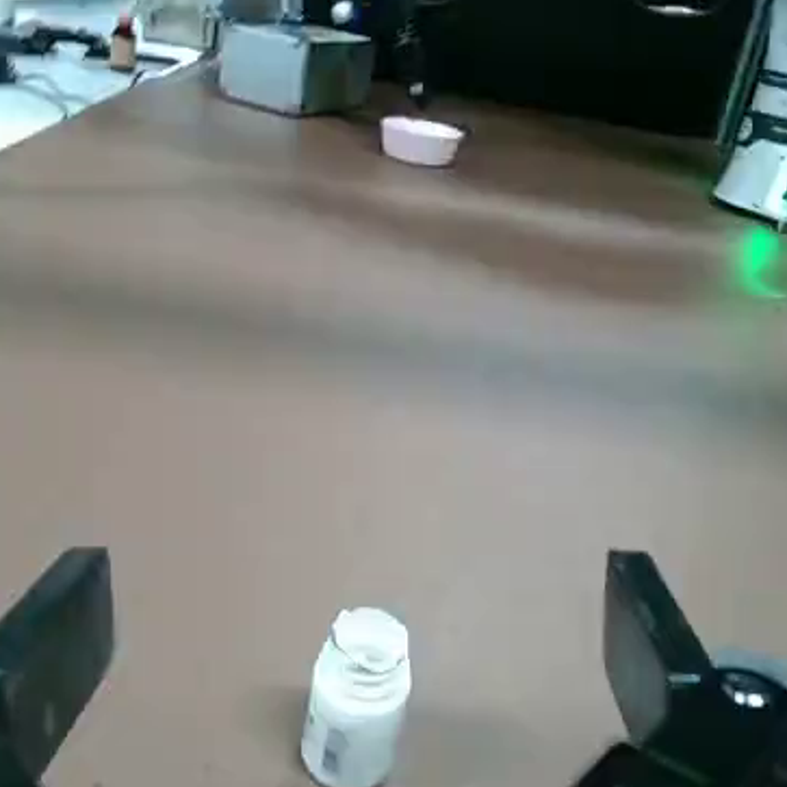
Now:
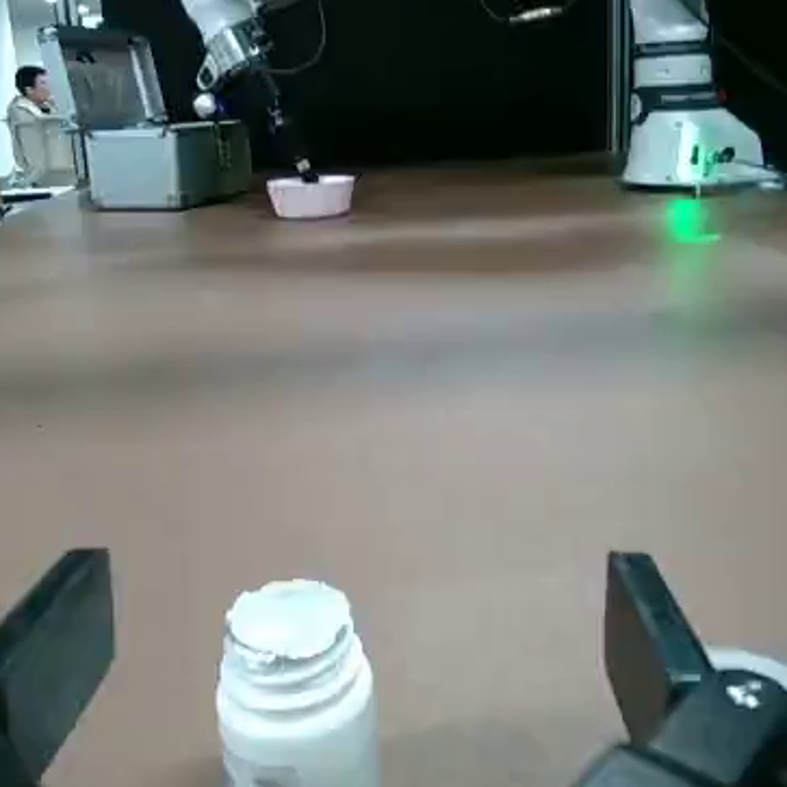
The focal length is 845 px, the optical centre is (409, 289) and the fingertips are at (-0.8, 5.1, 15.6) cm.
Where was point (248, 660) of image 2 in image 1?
[340, 659]
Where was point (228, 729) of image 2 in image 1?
[317, 695]
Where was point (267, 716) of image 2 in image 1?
[344, 696]
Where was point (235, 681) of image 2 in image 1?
[328, 668]
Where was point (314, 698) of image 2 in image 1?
[376, 694]
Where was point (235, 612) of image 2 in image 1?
[338, 623]
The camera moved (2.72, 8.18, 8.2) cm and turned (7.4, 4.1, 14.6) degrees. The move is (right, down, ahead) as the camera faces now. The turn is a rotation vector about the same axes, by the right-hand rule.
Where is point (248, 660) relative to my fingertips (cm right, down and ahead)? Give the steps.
In image 1: (340, 659)
Lens distortion: small
With the camera's turn undone = (340, 659) rotated by (-7.4, -4.1, -14.6) degrees = (390, 813)
Parallax in y = 813 − 660 = 153 px
Pixels from centre = 813 − 289 = 524 px
Depth = (focal length × move down − pixels from centre × move ahead) ÷ parallax = (845 × 8.18 − 524 × 8.2) ÷ 153 = (6912.1 − 4296.8) ÷ 153 = 2615.3 ÷ 153 = 17.1 cm
Right of the camera = (x − centre x) × depth ÷ focal length = (248 − 409) × 17.1 ÷ 845 = -3.3 cm
Down from the camera = (y − centre y) × depth ÷ focal length = (660 − 289) × 17.1 ÷ 845 = 7.5 cm
From the fingertips = (right, down, depth) − fingertips = (-3.3, 7.5, 17.1) − (-0.8, 5.1, 15.6) = (-2.5, 2.4, 1.5) cm
Between the fingers? no
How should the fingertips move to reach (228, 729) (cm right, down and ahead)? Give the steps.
In image 1: (317, 695)
Lens distortion: small
With the camera's turn undone = (317, 695) rotated by (-7.4, -4.1, -14.6) degrees = (376, 861)
Parallax in x = 376 − 228 = 148 px
Pixels from centre = 376 − 409 = -33 px
Depth = (focal length × move right − pixels from centre × move ahead) ÷ parallax = (845 × 2.72 − (-33) × 8.2) ÷ 148 = (2298.4 − (-270.6)) ÷ 148 = 2569 ÷ 148 = 17.4 cm
Right of the camera ≈ -3.8 cm
Down from the camera ≈ 9.2 cm
From the fingertips = (right, down, depth) − fingertips = (-3.8, 9.2, 17.4) − (-0.8, 5.1, 15.6) = (-3.0, 4.1, 1.8) cm
Between the fingers? no
